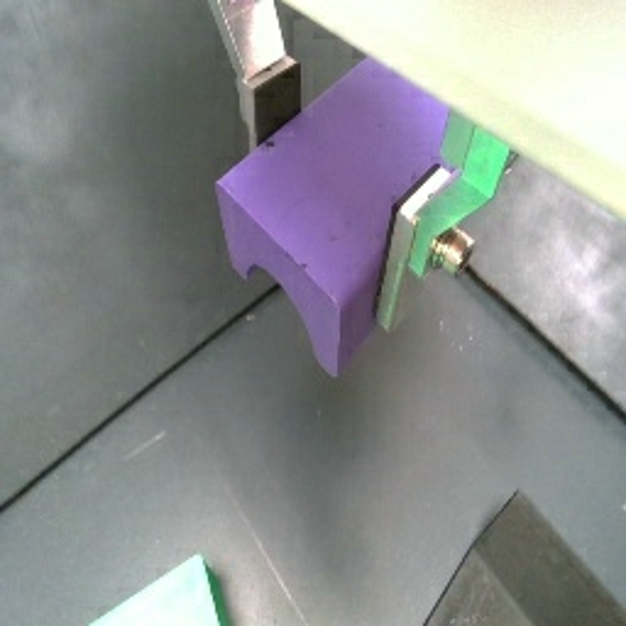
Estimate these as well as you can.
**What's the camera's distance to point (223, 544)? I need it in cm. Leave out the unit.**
24.2

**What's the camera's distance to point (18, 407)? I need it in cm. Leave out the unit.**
23.9

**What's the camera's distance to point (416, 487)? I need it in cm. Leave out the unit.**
26.3

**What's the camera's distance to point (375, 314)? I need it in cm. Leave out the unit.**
15.5

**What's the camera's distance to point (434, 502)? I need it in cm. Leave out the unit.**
25.9

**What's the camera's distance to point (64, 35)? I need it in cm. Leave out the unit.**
23.6

